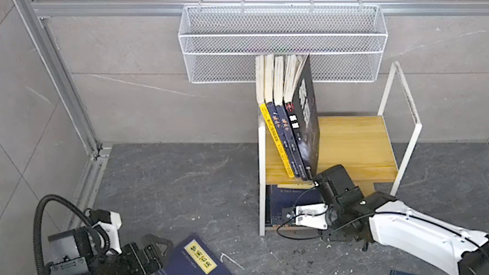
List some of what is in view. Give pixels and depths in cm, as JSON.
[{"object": "yellow book on shelf", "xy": [260, 63], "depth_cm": 80.2}, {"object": "white wire mesh basket", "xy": [217, 37], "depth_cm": 98.9}]
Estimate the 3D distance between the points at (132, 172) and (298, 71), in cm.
61.8
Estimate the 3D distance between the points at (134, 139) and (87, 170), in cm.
16.1
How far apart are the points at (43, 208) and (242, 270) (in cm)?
47.1
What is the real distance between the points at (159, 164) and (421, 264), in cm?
73.5
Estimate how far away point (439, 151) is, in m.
1.235
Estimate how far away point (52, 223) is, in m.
1.071
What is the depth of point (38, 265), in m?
0.570
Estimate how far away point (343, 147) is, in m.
0.943
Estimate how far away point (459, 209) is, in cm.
109.9
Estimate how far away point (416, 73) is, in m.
1.082
